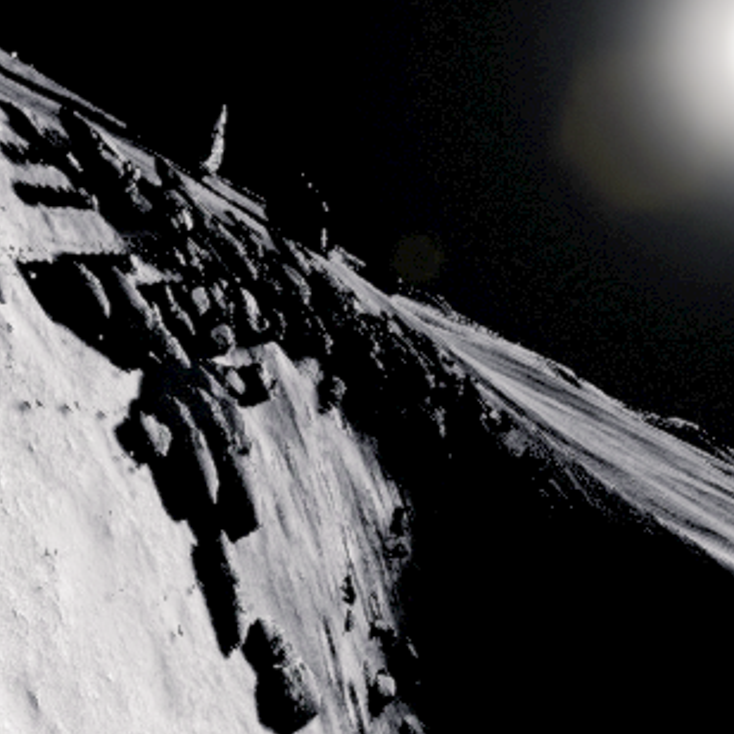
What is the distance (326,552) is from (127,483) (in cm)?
837

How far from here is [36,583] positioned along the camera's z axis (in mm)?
8218

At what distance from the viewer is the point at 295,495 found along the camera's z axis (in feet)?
60.0

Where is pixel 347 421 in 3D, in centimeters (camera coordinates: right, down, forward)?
(-72, 168, 2424)

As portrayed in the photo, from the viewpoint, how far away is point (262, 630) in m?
13.9

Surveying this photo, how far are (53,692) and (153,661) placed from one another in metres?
2.42

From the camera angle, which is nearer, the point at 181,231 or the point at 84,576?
the point at 84,576

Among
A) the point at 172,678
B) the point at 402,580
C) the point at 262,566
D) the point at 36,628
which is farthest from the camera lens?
the point at 402,580

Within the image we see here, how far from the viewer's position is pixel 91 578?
30.7 feet

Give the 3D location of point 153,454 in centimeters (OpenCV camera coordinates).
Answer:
(-365, 146, 1270)

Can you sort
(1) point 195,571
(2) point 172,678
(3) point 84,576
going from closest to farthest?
(3) point 84,576 → (2) point 172,678 → (1) point 195,571

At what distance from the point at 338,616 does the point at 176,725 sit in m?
8.06

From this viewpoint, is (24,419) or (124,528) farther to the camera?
(124,528)

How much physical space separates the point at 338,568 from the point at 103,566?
10037 millimetres

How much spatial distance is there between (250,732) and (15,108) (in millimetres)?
13667

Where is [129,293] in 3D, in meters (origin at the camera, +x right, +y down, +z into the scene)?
(-4.35, -1.35, 13.42)

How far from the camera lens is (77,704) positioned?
8.20m

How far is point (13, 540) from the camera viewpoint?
8146mm

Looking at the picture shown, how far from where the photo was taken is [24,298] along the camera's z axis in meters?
10.9

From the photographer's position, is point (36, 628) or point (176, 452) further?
point (176, 452)

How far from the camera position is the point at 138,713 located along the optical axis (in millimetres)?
9381

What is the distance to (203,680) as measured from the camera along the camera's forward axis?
1140 cm

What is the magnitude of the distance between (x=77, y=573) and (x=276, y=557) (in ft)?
24.3
